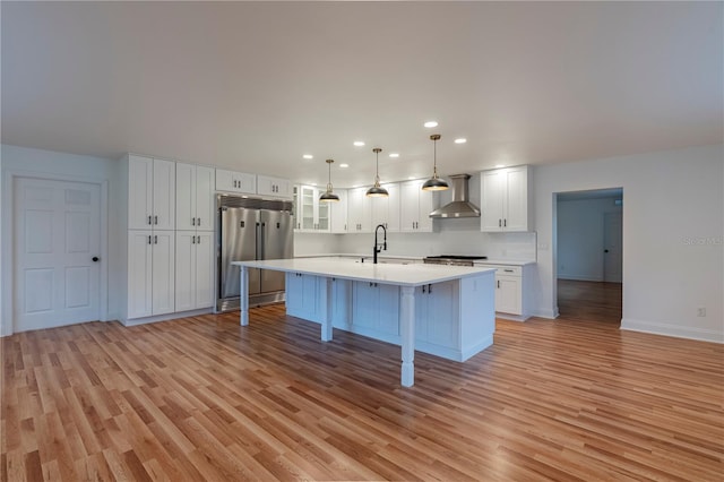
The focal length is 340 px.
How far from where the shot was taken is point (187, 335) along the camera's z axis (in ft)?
14.0

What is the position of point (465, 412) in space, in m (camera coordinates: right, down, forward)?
(0.72, 1.20, 2.39)

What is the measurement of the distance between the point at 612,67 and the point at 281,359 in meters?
3.58

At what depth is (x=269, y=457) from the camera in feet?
6.23

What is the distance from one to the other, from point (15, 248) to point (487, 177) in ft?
21.8

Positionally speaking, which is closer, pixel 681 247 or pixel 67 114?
pixel 67 114

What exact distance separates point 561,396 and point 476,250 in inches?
143

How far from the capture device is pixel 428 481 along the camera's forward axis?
1.70 m

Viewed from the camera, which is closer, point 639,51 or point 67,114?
point 639,51

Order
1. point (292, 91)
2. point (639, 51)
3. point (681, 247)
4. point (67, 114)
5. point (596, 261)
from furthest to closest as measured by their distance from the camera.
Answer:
1. point (596, 261)
2. point (681, 247)
3. point (67, 114)
4. point (292, 91)
5. point (639, 51)

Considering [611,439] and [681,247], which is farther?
[681,247]

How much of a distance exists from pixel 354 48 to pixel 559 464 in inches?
102

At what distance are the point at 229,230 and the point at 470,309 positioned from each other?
4.02m

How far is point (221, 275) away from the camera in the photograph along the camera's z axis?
5.54 metres

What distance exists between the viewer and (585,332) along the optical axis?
451cm

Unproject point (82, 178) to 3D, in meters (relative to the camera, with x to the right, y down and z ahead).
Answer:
(-3.89, -0.87, 4.76)

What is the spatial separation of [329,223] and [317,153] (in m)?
3.09

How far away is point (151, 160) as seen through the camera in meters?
4.82

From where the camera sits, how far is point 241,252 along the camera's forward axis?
5.78 metres

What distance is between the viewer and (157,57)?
2.17 m

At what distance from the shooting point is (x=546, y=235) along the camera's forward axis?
5316mm

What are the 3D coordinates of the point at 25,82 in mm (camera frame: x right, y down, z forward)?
(-2441, -1153, 2484)

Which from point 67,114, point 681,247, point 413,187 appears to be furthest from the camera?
point 413,187
